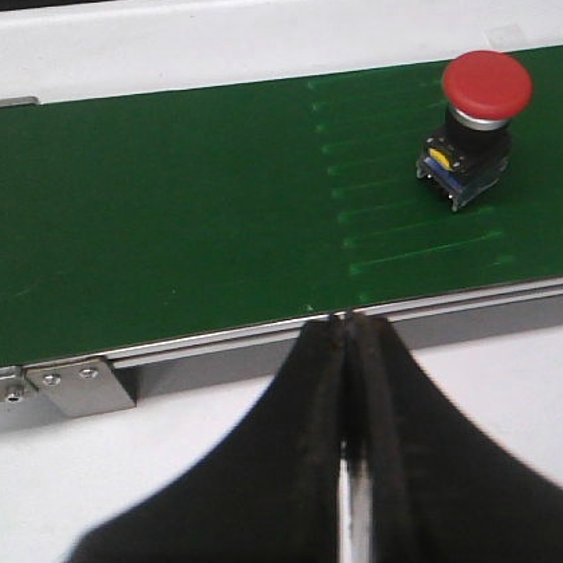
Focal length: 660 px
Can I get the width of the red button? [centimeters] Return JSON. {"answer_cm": 3.7}
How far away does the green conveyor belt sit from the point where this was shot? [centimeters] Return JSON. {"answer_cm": 32.0}
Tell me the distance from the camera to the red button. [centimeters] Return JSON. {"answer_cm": 27.9}
